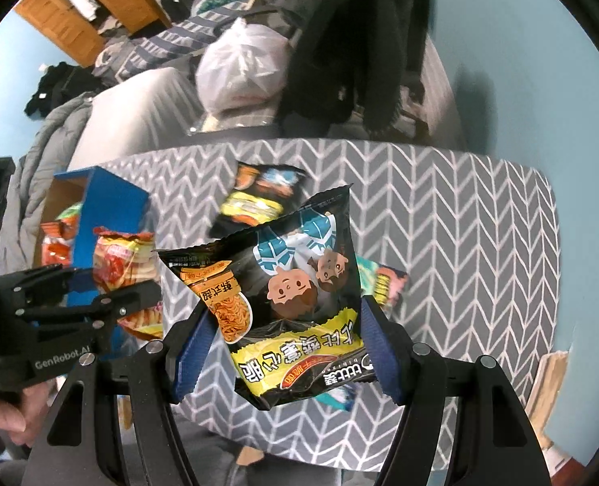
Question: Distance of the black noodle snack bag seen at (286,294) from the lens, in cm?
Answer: 10.2 centimetres

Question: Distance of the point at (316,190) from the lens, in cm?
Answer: 27.9 centimetres

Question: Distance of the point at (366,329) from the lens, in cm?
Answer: 10.3 centimetres

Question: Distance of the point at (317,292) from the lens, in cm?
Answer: 10.5 centimetres

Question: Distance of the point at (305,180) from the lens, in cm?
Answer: 28.4 centimetres

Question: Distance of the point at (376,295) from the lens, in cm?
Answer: 21.8 centimetres

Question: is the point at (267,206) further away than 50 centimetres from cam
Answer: No

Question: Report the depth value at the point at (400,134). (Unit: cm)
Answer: 80.4 centimetres

